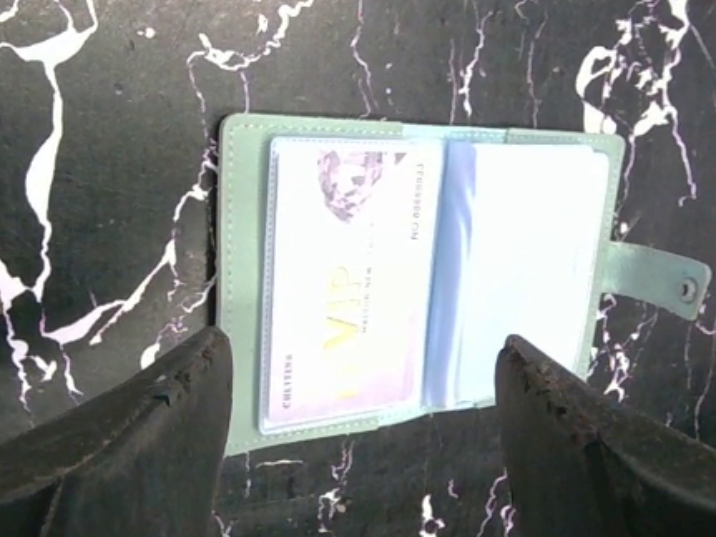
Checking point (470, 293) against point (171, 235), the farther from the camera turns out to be point (470, 293).
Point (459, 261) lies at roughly 244 mm from the camera.
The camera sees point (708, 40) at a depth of 290 mm.
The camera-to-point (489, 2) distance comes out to 237 mm.
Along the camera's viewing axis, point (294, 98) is 213 mm out.
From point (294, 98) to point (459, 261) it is 78 mm.
